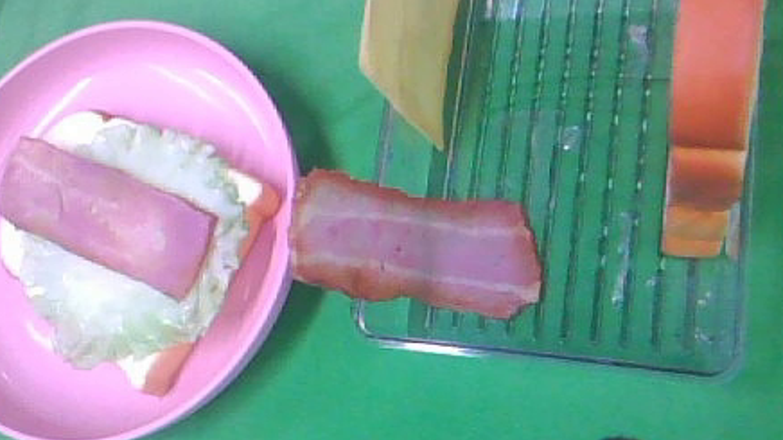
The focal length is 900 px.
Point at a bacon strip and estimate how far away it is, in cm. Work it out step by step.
Location: (370, 241)
Edges: (408, 295), (425, 200)
Apparent span = sqrt((425 - 408)**2 + (295 - 200)**2) = 97 px
Actual span ~ 4.0 cm
Depth = focal length * actual span / apparent span = 900 * 4.0 / 97 = 37.1 cm
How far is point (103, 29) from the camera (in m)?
0.441
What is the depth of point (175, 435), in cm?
40.8
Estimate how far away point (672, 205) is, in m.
0.298
